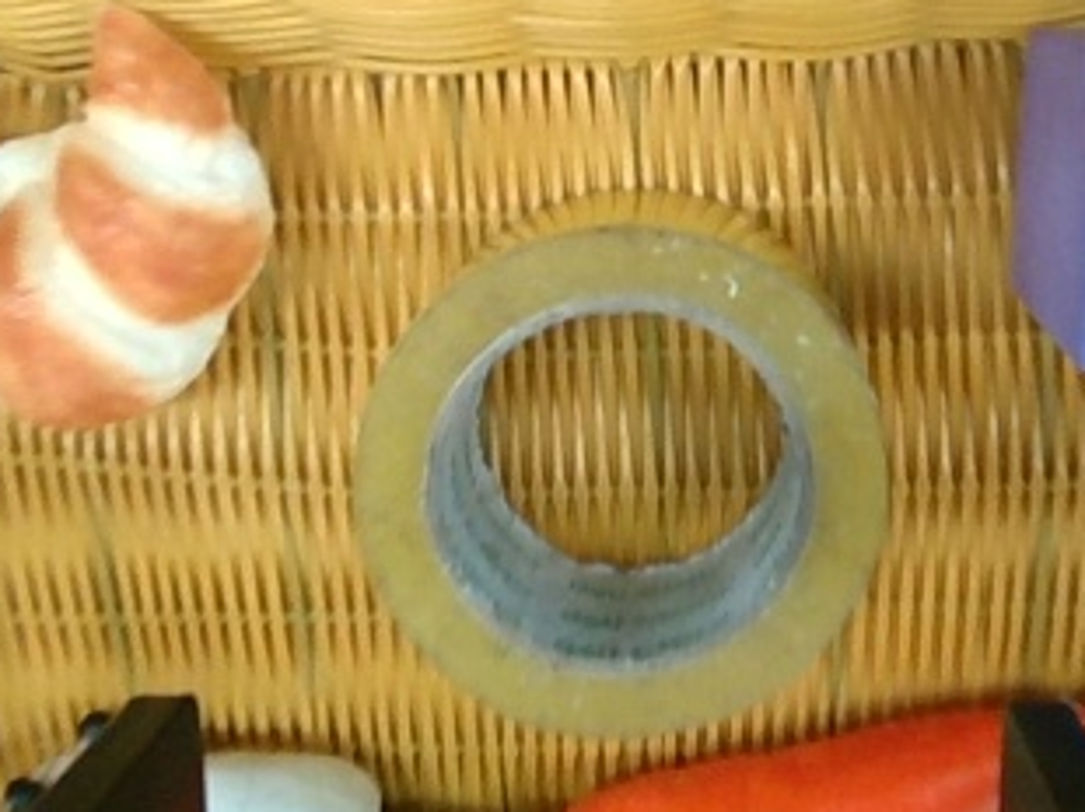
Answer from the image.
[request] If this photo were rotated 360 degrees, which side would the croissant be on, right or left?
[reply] Left.
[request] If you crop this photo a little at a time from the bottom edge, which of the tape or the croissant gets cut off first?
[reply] The tape.
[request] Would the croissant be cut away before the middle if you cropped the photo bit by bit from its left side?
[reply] Yes.
